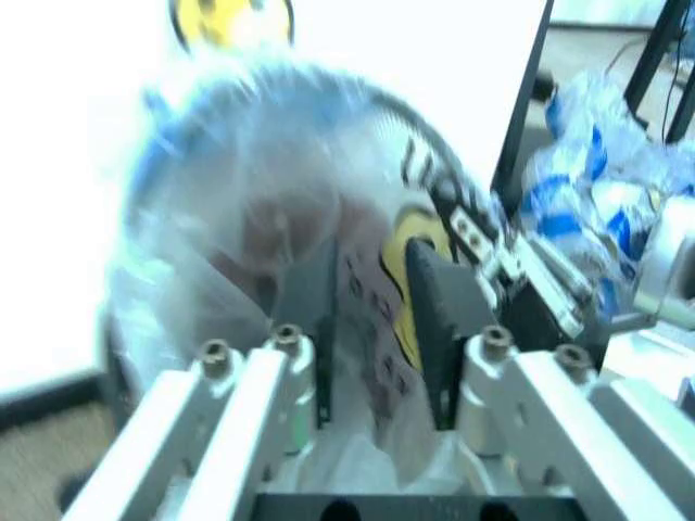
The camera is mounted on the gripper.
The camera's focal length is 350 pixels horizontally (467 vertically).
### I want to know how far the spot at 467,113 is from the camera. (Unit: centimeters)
Somewhere near 59.6 centimeters.

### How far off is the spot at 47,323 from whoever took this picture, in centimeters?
Close to 43.8 centimeters.

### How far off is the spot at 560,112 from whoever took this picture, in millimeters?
Looks like 1026 millimeters.

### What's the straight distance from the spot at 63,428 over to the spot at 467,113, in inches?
About 28.1 inches.

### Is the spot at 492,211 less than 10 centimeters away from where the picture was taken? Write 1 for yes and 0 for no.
0

